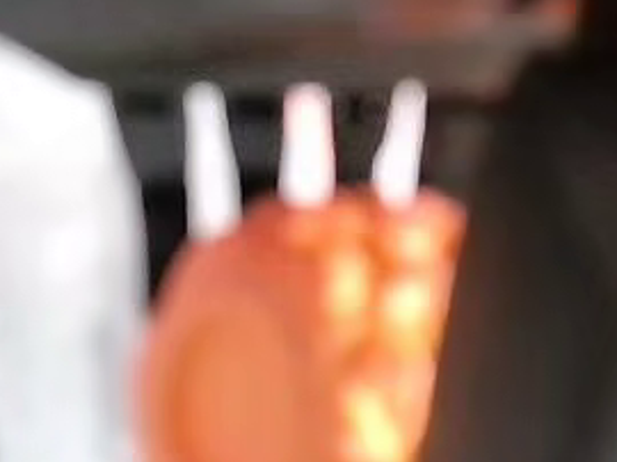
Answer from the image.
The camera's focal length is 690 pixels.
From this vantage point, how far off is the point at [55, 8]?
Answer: About 0.063 m
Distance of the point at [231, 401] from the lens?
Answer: About 0.118 m
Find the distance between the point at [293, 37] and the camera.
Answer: About 0.074 m
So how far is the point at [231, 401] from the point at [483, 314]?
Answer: About 0.067 m
